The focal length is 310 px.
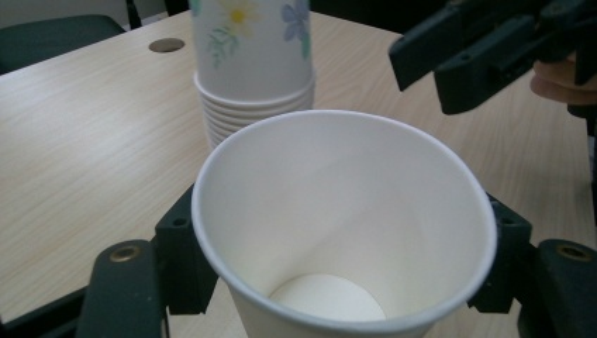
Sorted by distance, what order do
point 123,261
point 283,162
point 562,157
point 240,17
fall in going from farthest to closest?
point 562,157 > point 240,17 > point 283,162 > point 123,261

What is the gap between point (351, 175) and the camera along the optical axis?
9.6 centimetres

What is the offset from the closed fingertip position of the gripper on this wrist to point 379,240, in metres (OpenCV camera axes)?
(0.017, 0.016, -0.013)

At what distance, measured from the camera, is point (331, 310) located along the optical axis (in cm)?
10.7

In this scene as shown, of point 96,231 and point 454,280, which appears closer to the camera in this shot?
point 454,280

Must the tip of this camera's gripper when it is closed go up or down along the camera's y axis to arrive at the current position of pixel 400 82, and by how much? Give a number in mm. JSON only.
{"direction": "up", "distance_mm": 52}

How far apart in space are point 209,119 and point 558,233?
26.9 cm

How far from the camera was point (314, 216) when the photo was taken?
104mm

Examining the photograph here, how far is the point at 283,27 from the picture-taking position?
14.3cm

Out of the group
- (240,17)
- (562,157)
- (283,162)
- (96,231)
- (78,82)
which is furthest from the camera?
(78,82)

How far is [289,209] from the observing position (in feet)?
0.328

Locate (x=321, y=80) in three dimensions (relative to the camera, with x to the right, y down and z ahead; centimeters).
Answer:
(2.8, -10.9, 37.9)

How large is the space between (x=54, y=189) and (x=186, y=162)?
0.339ft

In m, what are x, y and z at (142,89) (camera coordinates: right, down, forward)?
(-0.180, -0.092, 0.351)

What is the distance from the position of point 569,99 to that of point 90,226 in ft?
1.071

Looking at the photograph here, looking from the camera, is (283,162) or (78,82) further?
(78,82)

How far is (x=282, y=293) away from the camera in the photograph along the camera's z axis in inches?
4.51

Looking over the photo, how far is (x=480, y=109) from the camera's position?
349 millimetres

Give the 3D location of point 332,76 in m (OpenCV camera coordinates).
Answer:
(0.043, -0.117, 0.387)

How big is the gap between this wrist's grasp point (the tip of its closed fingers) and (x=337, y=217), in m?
0.013

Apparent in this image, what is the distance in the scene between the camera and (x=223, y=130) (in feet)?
0.586

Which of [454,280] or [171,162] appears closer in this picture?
[454,280]

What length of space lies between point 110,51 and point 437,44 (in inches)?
16.97

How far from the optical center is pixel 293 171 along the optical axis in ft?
0.311

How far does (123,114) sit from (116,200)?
0.391ft

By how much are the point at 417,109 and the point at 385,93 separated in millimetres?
43

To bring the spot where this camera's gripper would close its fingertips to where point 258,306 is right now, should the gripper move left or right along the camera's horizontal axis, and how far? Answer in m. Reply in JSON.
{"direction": "left", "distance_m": 0.016}
